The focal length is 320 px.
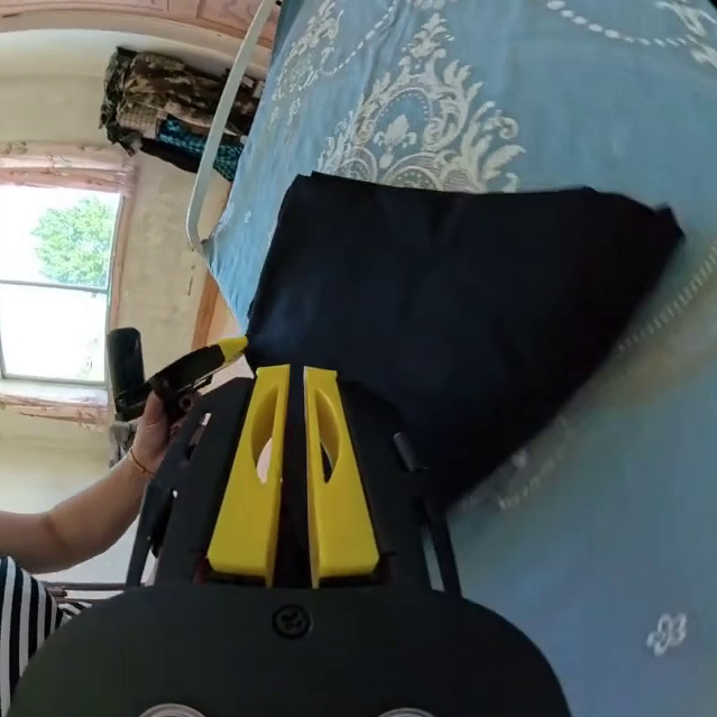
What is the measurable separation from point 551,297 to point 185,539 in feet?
0.504

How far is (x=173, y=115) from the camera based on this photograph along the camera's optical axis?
1.066 meters

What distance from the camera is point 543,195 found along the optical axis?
0.425 feet

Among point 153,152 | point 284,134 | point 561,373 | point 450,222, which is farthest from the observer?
point 153,152

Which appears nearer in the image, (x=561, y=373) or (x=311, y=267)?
(x=561, y=373)

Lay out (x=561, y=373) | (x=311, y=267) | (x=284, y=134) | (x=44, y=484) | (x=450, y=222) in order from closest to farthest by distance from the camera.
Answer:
(x=561, y=373) → (x=450, y=222) → (x=311, y=267) → (x=284, y=134) → (x=44, y=484)

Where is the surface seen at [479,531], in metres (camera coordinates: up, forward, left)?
(-0.084, 0.141, -0.064)

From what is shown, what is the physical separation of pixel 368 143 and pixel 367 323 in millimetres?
169

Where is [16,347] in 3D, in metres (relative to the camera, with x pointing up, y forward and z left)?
(0.172, 1.752, 3.048)

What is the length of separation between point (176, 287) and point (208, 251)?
6.615 ft

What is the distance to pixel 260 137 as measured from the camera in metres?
0.477

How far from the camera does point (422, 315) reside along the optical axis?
17.6 centimetres

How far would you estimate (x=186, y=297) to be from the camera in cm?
232.7

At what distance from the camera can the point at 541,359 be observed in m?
0.128

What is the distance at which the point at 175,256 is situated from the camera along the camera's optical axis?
6.882 ft

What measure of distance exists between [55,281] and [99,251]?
48.7 centimetres

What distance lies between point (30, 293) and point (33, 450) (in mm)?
1626

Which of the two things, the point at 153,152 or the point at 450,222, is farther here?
the point at 153,152

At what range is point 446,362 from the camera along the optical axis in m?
0.161

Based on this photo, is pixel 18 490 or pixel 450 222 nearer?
pixel 450 222

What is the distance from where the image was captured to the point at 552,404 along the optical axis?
12.7cm

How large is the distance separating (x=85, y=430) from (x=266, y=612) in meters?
3.471

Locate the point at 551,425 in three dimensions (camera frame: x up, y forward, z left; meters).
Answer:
(-0.028, 0.127, -0.086)
